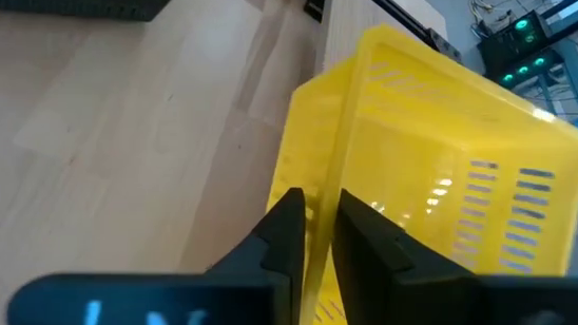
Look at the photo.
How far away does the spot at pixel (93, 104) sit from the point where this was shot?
7 in.

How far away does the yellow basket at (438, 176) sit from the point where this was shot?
8 in.

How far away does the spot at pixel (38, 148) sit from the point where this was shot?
6 in.

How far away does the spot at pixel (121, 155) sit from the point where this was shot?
7 in.

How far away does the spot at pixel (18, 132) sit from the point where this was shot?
6 in.

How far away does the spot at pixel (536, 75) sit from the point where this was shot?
111 in.

